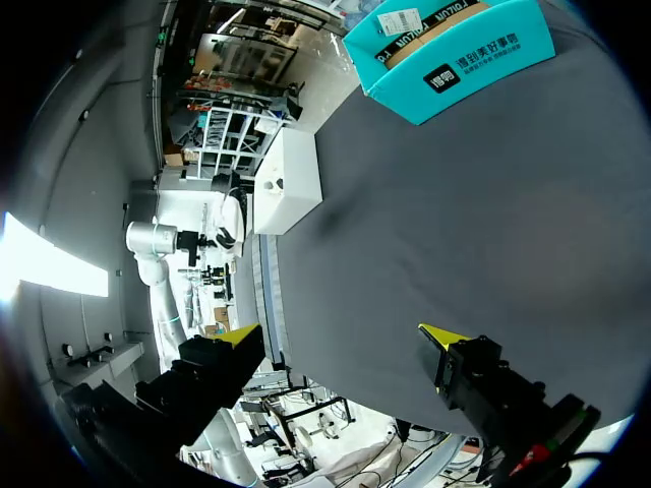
camera-to-pixel (311, 313) minus camera-to-white shoebox seen at (290, 178)?
[A] 5.1 inches [B] 8.8 inches [C] 2.9 inches [D] 15.4 inches
=> A
whether pixel (508, 228) is farther from the viewer than pixel (436, 394)
[A] Yes [B] No
=> B
What's the distance to pixel (386, 212) from the camera position?
[A] 18.9 inches [B] 53.7 inches [C] 11.2 inches [D] 31.9 inches
=> A
